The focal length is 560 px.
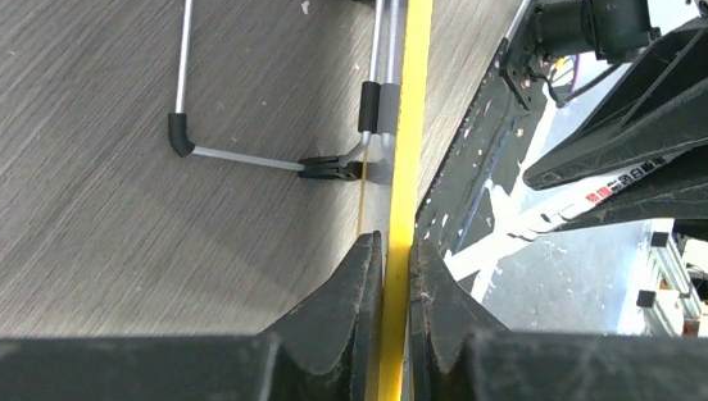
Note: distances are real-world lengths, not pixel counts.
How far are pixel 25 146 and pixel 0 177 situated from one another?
0.02m

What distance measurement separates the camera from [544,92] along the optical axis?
0.63 meters

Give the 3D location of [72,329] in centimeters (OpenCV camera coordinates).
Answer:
(-14.6, 6.7, 30.3)

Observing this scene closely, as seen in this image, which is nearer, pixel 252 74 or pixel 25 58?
pixel 25 58

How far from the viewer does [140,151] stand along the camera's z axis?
325 millimetres

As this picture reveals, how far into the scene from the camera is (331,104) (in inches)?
16.55

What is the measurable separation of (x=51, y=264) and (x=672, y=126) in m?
0.29

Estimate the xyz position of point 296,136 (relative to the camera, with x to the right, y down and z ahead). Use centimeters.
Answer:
(-4.0, -4.6, 39.8)

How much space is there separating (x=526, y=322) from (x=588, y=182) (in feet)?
1.53

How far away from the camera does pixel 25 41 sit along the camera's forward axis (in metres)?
0.29

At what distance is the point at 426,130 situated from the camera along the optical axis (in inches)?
19.70

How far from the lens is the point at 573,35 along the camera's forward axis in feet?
1.90

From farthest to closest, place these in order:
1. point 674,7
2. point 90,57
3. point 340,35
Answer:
point 674,7, point 340,35, point 90,57

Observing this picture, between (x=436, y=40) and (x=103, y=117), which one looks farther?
(x=436, y=40)

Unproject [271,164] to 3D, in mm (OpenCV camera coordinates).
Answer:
(-55, -25, 381)

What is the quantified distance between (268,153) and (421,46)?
254 mm

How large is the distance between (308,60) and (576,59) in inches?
16.36

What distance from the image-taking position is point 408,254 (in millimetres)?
130

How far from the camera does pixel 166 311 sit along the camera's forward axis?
0.34 m

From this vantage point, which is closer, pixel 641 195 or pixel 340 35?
pixel 641 195

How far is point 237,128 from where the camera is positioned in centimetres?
36.7

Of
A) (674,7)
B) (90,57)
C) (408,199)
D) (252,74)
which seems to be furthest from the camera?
(674,7)

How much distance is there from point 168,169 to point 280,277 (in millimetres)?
107
